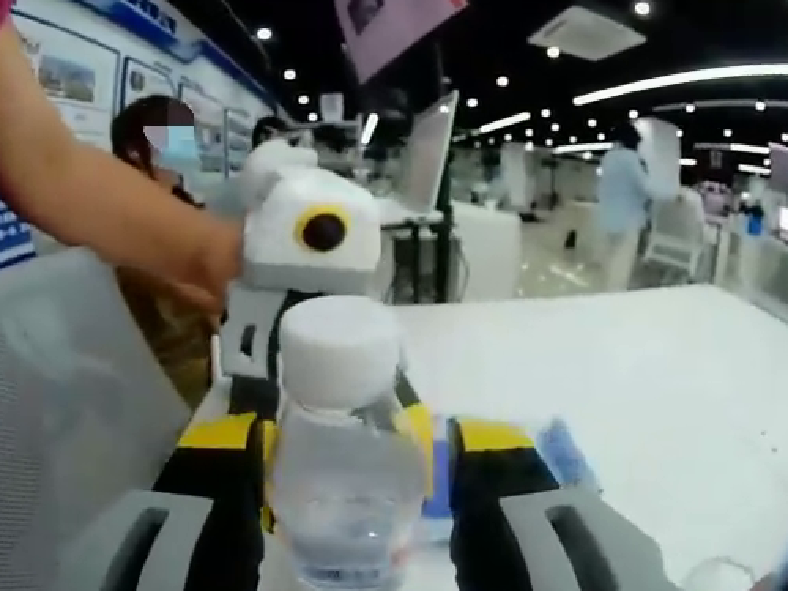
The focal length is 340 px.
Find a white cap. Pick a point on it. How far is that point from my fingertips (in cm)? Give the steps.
Where the fingertips would meet: pixel (380, 410), depth ≈ 12.8 cm
White cap: pixel (339, 342), depth ≈ 7.9 cm
Forward = object depth − fingertip depth = 7.9 − 12.8 = -4.9 cm
Right of the fingertips ≈ -1.4 cm
Down from the fingertips ≈ -3.9 cm
Total distance = √(forward² + right² + down²) = √((-4.9)² + (-1.4)² + (-3.9)²) = 6.4 cm
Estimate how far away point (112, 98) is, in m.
1.334
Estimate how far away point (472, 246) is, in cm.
188.8
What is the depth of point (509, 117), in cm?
428.5
